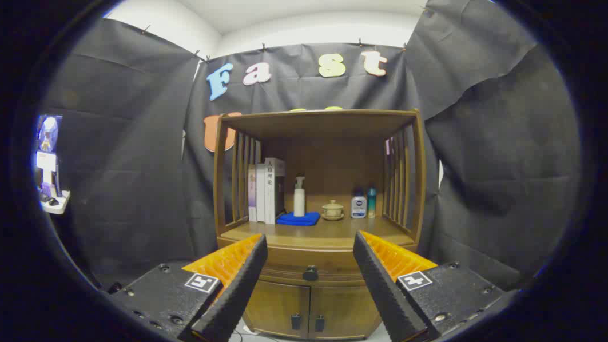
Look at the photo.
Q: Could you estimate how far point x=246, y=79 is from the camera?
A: I'd say 1.29 metres.
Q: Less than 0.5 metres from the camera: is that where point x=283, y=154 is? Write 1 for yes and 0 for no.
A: 0
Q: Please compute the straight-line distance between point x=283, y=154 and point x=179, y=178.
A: Just about 0.86 metres.
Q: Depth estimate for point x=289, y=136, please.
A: Close to 0.78 metres.
